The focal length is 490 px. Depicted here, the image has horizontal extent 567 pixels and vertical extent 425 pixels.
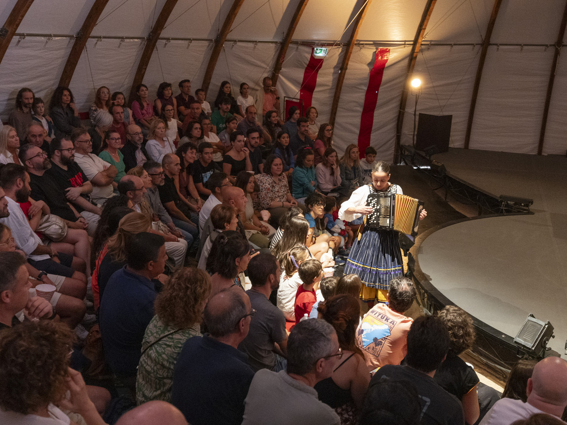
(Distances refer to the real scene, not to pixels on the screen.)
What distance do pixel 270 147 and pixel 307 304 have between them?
5.49 m

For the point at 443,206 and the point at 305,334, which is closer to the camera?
the point at 305,334

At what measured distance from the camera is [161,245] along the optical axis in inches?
119

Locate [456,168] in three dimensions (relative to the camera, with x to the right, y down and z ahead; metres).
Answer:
(3.59, -0.91, 10.25)

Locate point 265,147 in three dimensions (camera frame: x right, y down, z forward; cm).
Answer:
(-32, -118, 902)

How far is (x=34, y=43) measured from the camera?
6.96 meters

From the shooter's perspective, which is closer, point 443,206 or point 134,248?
point 134,248

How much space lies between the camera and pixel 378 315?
323 cm

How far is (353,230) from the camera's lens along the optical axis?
23.0 feet

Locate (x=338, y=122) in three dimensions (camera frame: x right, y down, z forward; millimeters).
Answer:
(1317, -2132, 11750)

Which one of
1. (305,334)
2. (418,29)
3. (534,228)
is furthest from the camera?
(418,29)

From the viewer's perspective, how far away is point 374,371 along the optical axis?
10.6 ft

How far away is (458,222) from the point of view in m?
7.30

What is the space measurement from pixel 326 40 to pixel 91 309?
8.53 meters

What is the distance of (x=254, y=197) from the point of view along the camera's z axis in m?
6.45

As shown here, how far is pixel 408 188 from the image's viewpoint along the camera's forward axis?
1002 centimetres

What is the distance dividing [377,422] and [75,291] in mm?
3034

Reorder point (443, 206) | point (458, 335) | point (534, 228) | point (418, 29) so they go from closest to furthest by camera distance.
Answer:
1. point (458, 335)
2. point (534, 228)
3. point (443, 206)
4. point (418, 29)

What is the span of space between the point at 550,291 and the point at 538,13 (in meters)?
8.05

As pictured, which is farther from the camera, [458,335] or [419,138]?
[419,138]

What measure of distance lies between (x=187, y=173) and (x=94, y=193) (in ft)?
4.21

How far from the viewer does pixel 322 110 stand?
1161 cm

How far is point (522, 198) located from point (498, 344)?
14.4 feet
